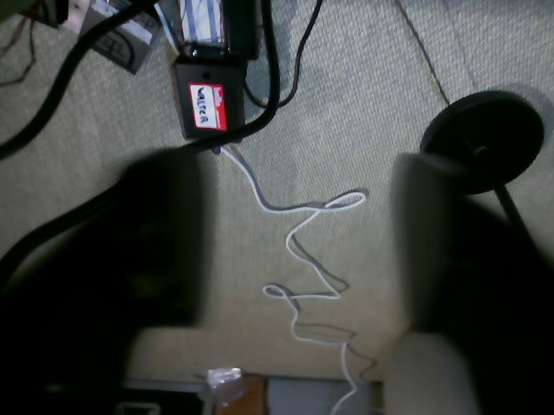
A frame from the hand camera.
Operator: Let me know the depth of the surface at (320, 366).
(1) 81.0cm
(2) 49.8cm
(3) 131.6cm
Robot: 3
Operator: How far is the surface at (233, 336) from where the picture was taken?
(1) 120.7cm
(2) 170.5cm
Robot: 1
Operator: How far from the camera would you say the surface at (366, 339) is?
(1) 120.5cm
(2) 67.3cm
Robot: 1
